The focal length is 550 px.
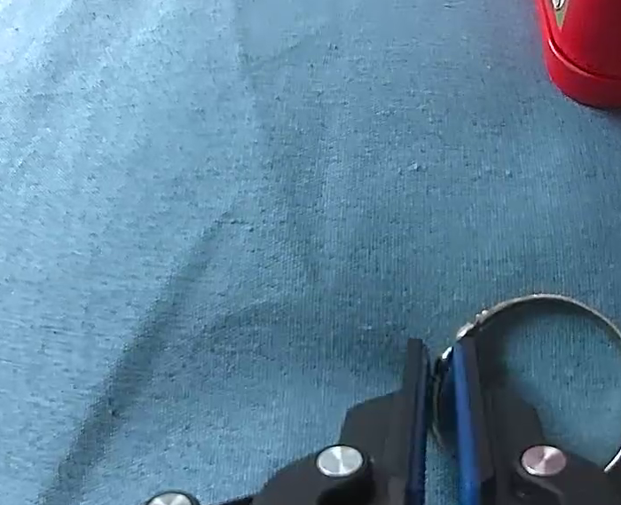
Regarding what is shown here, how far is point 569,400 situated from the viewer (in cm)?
11.1

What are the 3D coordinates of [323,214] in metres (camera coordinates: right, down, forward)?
(0.003, -0.010, 0.143)

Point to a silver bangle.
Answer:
[601,344]

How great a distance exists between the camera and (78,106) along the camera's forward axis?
0.179 metres

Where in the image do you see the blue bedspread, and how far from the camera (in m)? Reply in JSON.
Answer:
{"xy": [98, 140], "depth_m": 0.170}

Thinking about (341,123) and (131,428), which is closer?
(131,428)

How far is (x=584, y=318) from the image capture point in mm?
118

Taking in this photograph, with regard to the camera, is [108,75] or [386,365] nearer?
[386,365]

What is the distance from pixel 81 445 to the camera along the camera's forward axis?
13.0 cm

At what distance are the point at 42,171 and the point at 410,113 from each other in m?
0.123

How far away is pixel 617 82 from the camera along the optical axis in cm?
12.8

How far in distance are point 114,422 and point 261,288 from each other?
5.3cm

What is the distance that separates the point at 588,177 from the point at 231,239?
9.7 cm

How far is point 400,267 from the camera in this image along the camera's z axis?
5.22 inches

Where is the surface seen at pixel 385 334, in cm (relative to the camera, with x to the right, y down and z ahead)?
(1.7, 1.9, 12.7)

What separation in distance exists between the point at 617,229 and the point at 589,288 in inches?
0.75

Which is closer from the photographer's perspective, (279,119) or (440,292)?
(440,292)

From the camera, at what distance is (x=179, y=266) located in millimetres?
144

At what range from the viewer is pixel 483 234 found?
132 millimetres
